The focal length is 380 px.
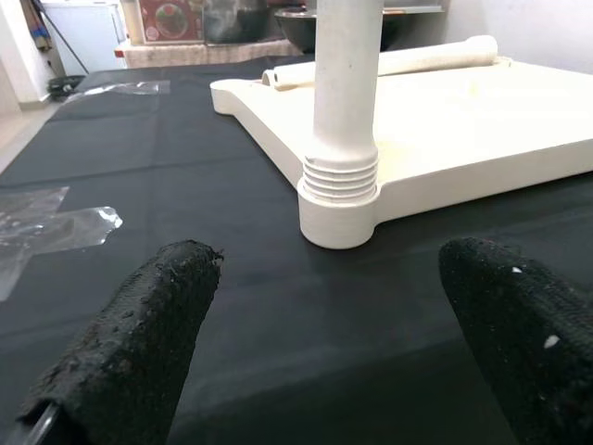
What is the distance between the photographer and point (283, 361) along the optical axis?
7.22 inches

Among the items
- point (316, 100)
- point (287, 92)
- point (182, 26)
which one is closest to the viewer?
point (316, 100)

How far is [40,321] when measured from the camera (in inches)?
8.13

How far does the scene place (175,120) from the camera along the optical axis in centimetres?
49.7

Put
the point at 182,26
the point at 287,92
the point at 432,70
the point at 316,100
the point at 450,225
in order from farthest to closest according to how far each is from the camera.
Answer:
1. the point at 182,26
2. the point at 432,70
3. the point at 287,92
4. the point at 450,225
5. the point at 316,100

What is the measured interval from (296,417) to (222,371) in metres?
0.041

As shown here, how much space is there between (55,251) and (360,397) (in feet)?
0.737

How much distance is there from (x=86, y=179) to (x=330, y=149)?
25.9cm

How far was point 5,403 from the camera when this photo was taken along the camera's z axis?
0.167 metres

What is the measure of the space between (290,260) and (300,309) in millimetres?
41

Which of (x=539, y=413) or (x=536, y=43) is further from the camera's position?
(x=536, y=43)

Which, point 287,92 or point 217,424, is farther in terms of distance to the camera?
point 287,92

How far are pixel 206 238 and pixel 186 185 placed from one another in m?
0.092

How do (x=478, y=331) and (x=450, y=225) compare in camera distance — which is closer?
(x=478, y=331)

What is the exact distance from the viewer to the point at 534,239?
0.844 feet

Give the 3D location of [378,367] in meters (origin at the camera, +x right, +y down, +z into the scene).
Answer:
(0.038, 0.069, 0.181)

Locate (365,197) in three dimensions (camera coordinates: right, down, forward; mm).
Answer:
(40, -16, 230)

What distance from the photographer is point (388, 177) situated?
0.248m

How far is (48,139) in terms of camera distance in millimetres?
444

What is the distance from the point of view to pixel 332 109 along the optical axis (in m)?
0.206

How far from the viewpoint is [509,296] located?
7.2 cm

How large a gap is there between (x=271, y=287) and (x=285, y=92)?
30.5 centimetres

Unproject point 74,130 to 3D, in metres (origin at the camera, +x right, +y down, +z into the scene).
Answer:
(-0.287, -0.120, 0.472)
